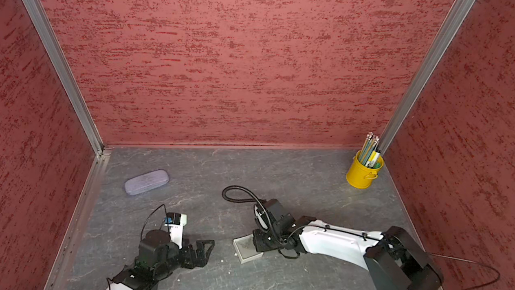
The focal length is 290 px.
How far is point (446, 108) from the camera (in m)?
0.904
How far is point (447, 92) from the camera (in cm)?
90.3
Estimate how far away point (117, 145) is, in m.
1.267
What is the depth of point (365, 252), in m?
0.512
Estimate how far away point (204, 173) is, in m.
1.145
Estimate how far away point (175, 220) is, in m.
0.759
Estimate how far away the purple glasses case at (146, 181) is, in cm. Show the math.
Actual span: about 17.1 cm
Endpoints: (123, 188), (168, 174)
Span in the image = sqrt((168 - 123)^2 + (188 - 174)^2) = 47 px
Distance from the camera = focal length * actual span / span in the image = 290 * 17.1 / 47 = 105.5 cm
